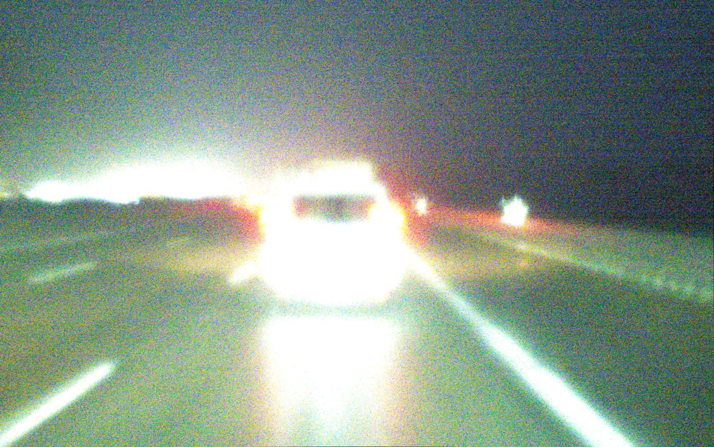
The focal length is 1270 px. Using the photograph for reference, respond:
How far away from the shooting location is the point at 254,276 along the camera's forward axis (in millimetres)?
15533

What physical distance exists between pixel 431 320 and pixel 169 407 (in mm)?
6544

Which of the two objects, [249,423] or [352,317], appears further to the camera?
[352,317]

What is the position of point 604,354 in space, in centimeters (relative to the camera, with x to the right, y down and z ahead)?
(255, 137, 1297)

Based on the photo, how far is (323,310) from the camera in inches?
618

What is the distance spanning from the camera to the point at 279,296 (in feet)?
51.3

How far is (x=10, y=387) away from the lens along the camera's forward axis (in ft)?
34.3

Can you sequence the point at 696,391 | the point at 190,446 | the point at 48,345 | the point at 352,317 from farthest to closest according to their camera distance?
the point at 352,317 > the point at 48,345 > the point at 696,391 > the point at 190,446

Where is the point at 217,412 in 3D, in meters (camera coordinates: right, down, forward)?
(-1.01, 1.41, 9.36)

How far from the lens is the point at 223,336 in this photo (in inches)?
585

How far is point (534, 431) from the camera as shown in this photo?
8777 mm

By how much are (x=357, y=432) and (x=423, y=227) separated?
735 centimetres

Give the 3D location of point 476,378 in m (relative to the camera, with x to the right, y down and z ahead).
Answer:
(1.06, 1.37, 11.01)

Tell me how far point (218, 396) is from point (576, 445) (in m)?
2.94

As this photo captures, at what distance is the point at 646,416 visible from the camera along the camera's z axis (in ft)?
30.7

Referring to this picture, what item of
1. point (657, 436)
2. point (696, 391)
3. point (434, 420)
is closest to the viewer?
point (657, 436)

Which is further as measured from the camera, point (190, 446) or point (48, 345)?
point (48, 345)

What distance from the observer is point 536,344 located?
13.5 metres

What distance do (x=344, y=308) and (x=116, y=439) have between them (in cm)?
755

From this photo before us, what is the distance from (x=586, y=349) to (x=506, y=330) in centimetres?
208

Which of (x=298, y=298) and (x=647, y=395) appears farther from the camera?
(x=298, y=298)

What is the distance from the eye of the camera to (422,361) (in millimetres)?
12287

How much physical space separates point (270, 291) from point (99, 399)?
5.92 metres
